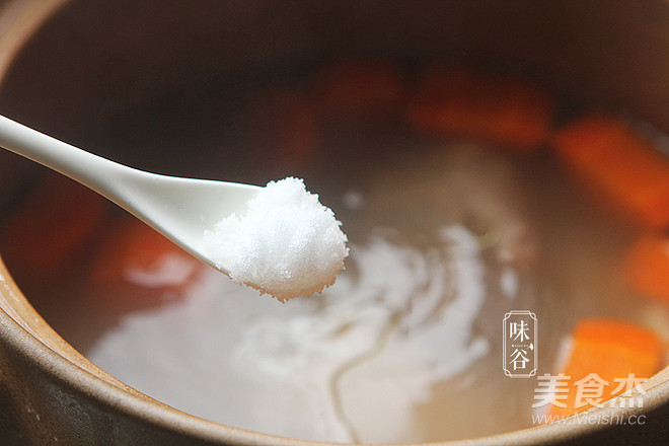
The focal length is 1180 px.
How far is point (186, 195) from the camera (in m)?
0.22
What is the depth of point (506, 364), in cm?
25.2
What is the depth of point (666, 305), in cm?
25.8
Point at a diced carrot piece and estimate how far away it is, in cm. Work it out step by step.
Pixel: (481, 108)
Edges: (414, 97), (551, 120)
Size in the image = √((551 − 414)² + (120 − 97)²) = 139 px
True size ≈ 3.5 cm
Depth = focal length × true size ÷ size in the image = 1180 × 3.5 ÷ 139 = 29.7 cm
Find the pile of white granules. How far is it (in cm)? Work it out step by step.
Pixel: (281, 242)
Edges: (204, 241), (345, 242)
Size in the image = √((345 − 204)² + (242 − 241)²) = 141 px
True size ≈ 2.5 cm
Depth = focal length × true size ÷ size in the image = 1180 × 2.5 ÷ 141 = 20.9 cm
